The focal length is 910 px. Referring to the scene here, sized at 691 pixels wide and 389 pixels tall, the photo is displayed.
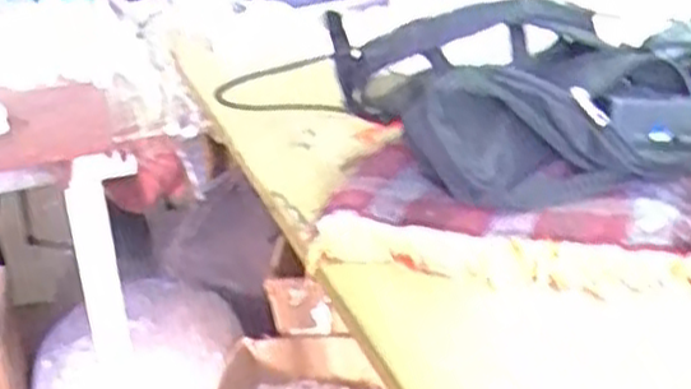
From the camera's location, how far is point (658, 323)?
539 millimetres

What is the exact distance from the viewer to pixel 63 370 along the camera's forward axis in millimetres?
1579

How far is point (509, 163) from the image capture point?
2.008 ft

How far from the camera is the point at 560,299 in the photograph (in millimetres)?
542

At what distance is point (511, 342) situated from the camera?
1.802ft

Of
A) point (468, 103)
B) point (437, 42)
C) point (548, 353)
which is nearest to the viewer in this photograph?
point (548, 353)

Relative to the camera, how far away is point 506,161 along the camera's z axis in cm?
61.1

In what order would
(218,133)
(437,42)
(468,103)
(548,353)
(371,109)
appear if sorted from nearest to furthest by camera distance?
1. (548,353)
2. (468,103)
3. (437,42)
4. (371,109)
5. (218,133)

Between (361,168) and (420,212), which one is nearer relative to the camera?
(420,212)

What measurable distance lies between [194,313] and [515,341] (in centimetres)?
125.9

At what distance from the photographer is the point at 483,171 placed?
60.6 cm

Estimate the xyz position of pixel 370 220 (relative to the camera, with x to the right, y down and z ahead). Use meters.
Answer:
(0.017, 0.018, 0.628)

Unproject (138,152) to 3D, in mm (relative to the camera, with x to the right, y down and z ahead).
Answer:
(-235, -48, 1044)

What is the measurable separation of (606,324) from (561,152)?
0.139 metres

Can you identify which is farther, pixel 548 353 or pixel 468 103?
pixel 468 103

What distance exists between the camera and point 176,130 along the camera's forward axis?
1026mm

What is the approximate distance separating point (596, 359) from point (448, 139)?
0.544 ft

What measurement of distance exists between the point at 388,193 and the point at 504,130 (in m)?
0.102

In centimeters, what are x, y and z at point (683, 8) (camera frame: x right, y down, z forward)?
(54.7, -30.1, 144.6)

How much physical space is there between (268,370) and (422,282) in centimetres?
106.4

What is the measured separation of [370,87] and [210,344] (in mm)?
1003

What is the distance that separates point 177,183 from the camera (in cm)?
111.5
